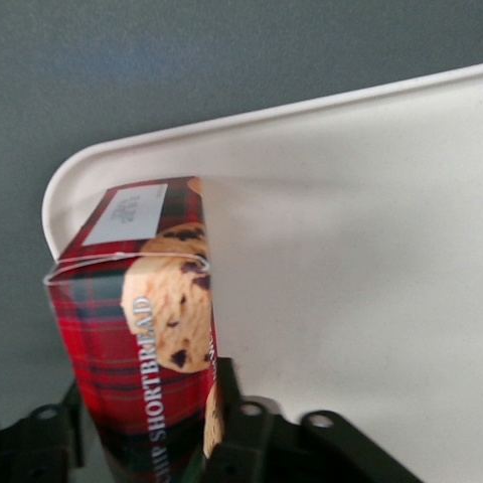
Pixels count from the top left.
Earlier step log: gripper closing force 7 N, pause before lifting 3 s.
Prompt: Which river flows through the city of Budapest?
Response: The Danube.

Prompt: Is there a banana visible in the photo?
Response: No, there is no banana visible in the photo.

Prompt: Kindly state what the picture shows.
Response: The picture shows a tartan-patterned shortbread carton near the black jaws of a gripper, with a white tray on a grey surface.

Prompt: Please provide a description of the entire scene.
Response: A red tartan carton of shortbread, printed with a picture of a chocolate chip biscuit, is positioned at the left side of a white tray with a raised rim. The tray rests on a plain grey surface. Black gripper parts are visible along the lower edge of the photo.

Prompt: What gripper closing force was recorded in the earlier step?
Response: The recorded gripper closing force was 7 N.

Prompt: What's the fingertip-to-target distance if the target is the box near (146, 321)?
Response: Approx. 7.5 cm.

